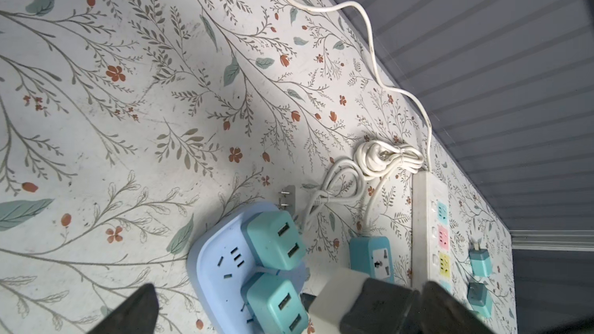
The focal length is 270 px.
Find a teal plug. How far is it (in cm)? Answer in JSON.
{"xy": [271, 230], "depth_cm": 20.9}
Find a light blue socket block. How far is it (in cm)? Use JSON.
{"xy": [269, 292], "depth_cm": 20.1}
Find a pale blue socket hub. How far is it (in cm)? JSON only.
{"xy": [211, 261], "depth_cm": 21.9}
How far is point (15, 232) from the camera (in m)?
0.177
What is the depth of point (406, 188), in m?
0.484
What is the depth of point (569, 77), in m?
0.455
